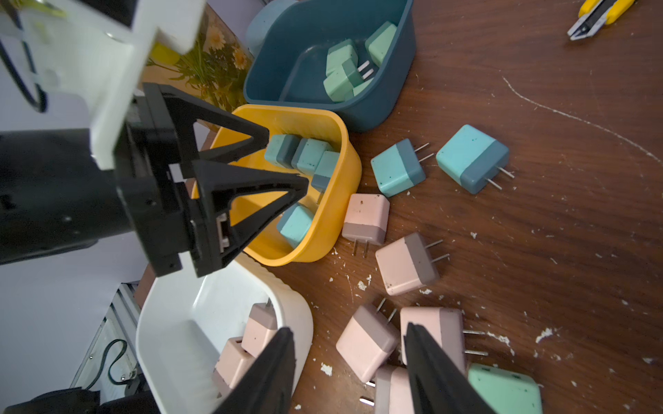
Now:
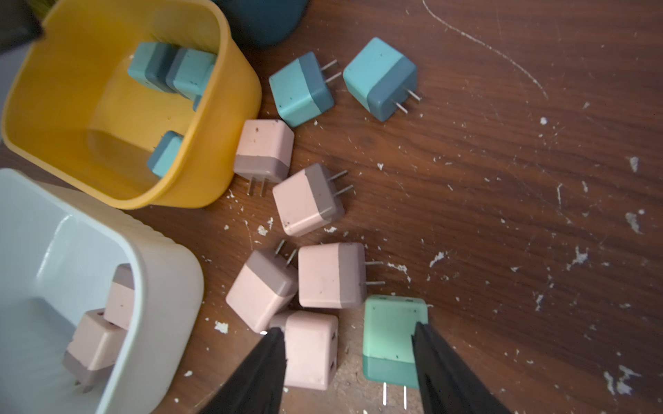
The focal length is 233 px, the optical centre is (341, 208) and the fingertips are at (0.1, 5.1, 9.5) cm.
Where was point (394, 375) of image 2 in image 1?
out of view
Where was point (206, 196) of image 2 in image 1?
[320, 253]
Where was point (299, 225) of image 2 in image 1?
[400, 288]
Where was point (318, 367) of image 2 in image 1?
out of view
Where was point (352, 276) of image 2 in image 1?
[454, 343]
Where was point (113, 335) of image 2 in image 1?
[247, 361]
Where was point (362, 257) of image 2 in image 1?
[462, 325]
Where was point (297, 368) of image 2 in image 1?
out of view
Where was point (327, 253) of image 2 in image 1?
[428, 317]
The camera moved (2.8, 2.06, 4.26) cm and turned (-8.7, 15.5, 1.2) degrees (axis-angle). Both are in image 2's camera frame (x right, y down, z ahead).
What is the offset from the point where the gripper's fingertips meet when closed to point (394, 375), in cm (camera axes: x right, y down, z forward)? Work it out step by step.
Same point in image 1: out of view, so can't triangulate
Depth ~ 14.7 cm
Right of the camera ~ 3.4 cm
Down from the camera ~ 9.9 cm
From the fingertips = (right, down, depth) - fingertips = (3.4, 9.9, 14.7) - (0.1, 5.1, 9.5) = (3.3, 4.8, 5.2) cm
Would closing now pinch that exact spot? no
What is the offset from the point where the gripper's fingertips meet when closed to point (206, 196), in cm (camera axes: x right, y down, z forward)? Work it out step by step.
Same point in image 1: (320, 253)
Lens distortion: small
With the camera's turn undone = (320, 253) rotated by (8.7, -15.5, -1.2) degrees = (255, 220)
Disparity in x = 255 - 206 = 49 px
Pixels from centre = 255 - 341 = -86 px
Depth = (focal length * move right - pixels from centre * move ahead) / disparity = (233 * 2.8 - (-86) * 4.26) / 49 = (652.4 - (-366.36)) / 49 = 1018.76 / 49 = 20.8 cm
Right of the camera = (x - centre x) * depth / focal length = (206 - 341) * 20.8 / 233 = -12.1 cm
Down from the camera = (y - centre y) * depth / focal length = (196 - 208) * 20.8 / 233 = -1.1 cm
From the fingertips = (right, down, depth) - fingertips = (-12.1, -1.1, 20.8) - (0.1, 5.1, 9.5) = (-12.2, -6.2, 11.3) cm
Would closing now pinch that exact spot? no
